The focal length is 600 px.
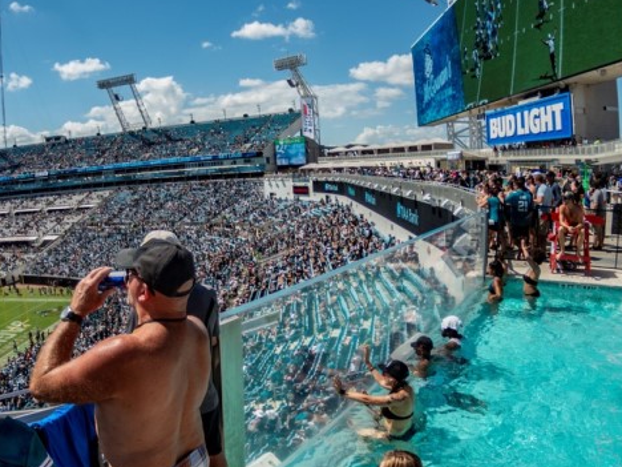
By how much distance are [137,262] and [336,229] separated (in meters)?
25.9

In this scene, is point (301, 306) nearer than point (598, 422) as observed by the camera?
Yes

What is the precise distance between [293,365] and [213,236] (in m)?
37.0

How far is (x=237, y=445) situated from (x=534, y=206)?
11.7 meters

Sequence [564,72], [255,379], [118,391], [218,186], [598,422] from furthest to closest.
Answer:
[218,186] → [564,72] → [598,422] → [255,379] → [118,391]

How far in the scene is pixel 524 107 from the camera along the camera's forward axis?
25930mm

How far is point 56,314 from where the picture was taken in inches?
1238

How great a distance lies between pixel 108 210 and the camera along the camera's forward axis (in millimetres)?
55395

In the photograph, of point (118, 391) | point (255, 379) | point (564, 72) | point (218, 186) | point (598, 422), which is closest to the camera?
point (118, 391)

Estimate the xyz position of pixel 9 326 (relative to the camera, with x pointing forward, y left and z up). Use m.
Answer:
(31.48, 17.28, -5.37)

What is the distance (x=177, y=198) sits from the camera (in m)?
55.0

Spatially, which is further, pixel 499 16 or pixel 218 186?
pixel 218 186

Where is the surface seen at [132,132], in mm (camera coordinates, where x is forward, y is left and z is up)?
(75670, 23421, 13261)

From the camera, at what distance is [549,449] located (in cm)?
619

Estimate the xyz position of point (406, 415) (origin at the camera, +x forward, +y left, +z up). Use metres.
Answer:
(6.06, -0.86, -1.76)

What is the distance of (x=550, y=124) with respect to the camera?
2457 centimetres

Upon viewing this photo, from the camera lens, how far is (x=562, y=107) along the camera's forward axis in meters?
23.9

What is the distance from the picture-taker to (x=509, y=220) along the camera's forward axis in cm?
1420

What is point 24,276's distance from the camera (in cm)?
4241

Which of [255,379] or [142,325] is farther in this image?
[255,379]

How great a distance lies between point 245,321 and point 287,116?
70.8 metres

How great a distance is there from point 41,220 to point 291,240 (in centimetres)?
3530

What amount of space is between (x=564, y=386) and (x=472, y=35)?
36032 millimetres
